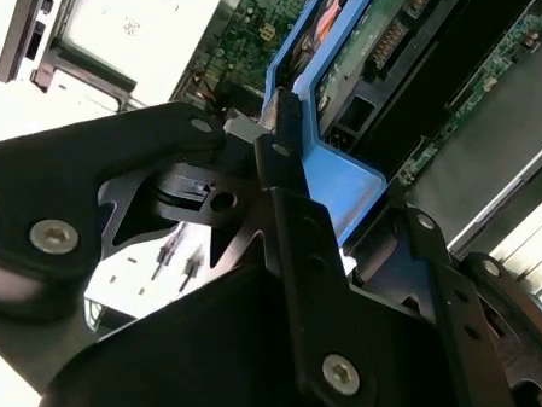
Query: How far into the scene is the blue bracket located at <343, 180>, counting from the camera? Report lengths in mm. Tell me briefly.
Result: Estimated at 127 mm.
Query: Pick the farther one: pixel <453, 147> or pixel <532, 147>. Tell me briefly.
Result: Farther: pixel <453, 147>
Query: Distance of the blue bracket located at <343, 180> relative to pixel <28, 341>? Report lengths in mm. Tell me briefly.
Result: roughly 83 mm
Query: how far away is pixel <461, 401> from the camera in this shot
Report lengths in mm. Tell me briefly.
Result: Close to 71 mm.
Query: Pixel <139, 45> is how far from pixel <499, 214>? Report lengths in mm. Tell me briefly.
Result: About 273 mm.
